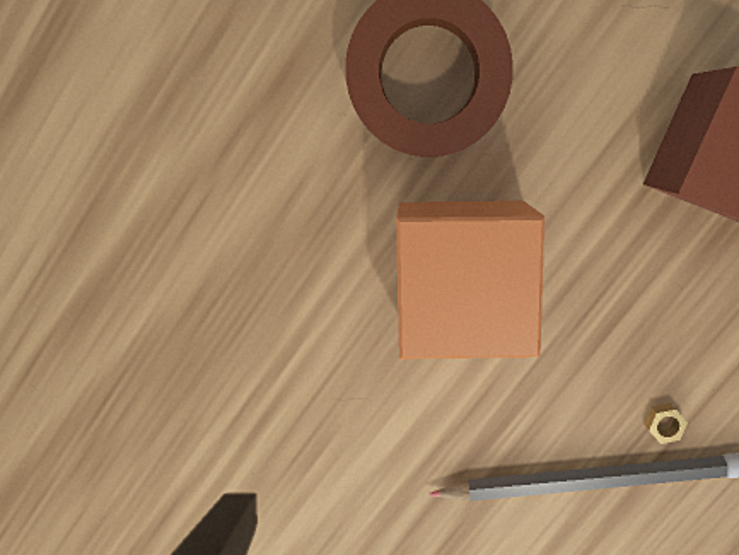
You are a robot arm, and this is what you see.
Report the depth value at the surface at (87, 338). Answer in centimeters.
Maybe 27.2cm.
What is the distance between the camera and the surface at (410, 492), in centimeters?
Roughly 27.8cm from the viewpoint.
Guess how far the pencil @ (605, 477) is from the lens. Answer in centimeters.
Somewhere near 26.2cm.
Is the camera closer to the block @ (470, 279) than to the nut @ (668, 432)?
Yes
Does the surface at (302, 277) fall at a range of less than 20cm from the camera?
No
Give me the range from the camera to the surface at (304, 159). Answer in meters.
I'd estimate 0.253m.
